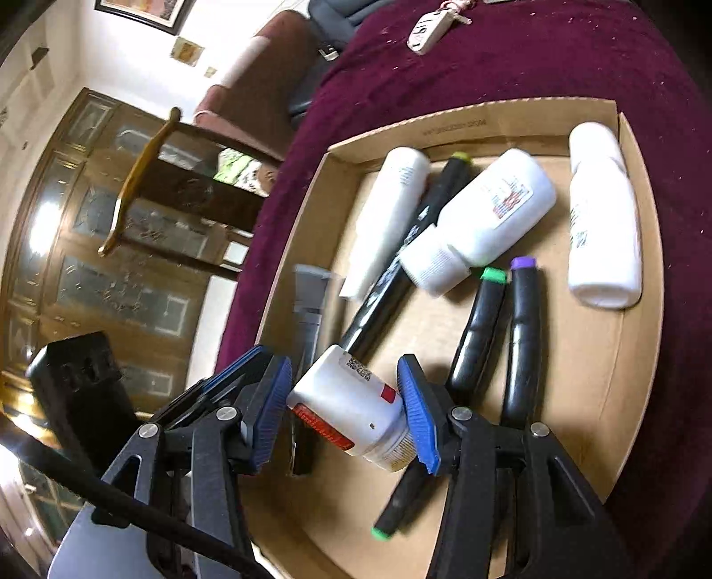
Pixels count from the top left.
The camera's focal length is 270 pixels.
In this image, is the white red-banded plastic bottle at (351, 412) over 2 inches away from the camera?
Yes.
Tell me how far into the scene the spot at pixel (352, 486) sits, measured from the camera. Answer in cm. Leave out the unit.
13.2
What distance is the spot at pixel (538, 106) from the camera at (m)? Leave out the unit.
0.079
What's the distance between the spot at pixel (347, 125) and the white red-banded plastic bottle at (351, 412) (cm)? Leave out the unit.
26.5
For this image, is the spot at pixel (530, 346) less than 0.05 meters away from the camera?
No.
